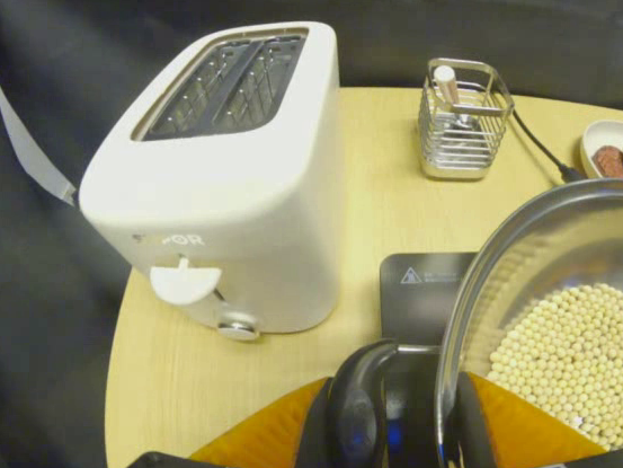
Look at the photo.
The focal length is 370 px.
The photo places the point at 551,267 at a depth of nineteen centimetres.
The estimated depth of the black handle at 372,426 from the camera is eleven centimetres.
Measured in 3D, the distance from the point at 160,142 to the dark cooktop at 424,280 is nineteen centimetres.
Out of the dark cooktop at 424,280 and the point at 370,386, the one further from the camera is the dark cooktop at 424,280.
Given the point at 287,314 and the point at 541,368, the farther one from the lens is the point at 287,314.
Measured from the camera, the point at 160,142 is seventeen centimetres away.
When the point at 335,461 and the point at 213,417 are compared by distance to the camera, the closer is the point at 335,461.
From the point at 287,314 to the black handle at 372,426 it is thirteen centimetres.
